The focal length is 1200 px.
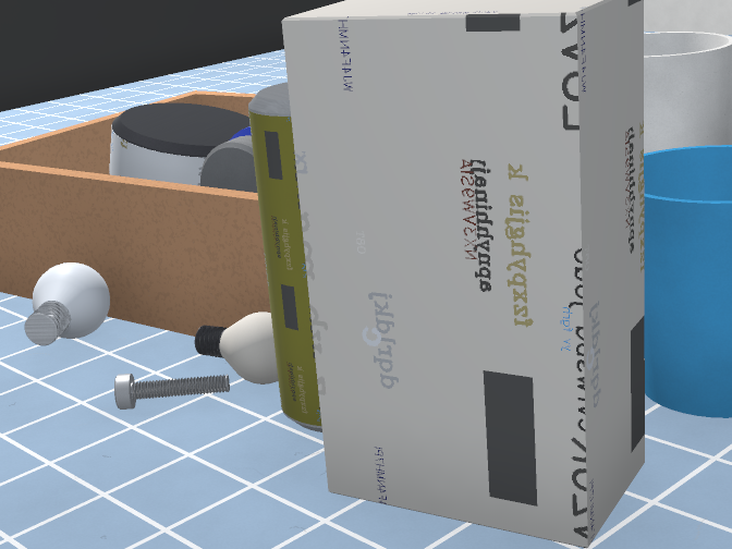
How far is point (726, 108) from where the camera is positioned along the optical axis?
644 millimetres

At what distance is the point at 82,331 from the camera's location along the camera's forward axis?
0.587 metres

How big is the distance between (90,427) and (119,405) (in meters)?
0.015

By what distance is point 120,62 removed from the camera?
1.322 m

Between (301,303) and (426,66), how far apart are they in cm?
13.0

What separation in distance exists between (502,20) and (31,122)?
90.0cm

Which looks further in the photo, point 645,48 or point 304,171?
point 645,48

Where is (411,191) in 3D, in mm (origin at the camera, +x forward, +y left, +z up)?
(375, -14, 26)

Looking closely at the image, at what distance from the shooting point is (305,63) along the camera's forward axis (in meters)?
0.379

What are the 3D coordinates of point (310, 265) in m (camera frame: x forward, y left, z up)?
(0.403, 0.018, 0.003)

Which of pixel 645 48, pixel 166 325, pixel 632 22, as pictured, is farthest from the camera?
pixel 645 48

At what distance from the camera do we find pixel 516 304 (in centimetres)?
37.0

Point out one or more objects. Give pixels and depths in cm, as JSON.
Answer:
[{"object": "cup", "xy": [724, 278], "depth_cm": 43.9}, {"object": "box", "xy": [476, 253], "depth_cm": 37.1}, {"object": "bolt", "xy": [165, 388], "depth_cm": 51.0}, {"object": "bulb", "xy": [68, 304], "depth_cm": 57.4}]

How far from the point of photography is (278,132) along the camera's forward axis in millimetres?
437

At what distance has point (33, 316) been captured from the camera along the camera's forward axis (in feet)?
1.830

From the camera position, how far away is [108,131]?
0.747m

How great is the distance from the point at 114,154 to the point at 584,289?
34.2 centimetres

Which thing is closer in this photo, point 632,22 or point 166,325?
point 632,22
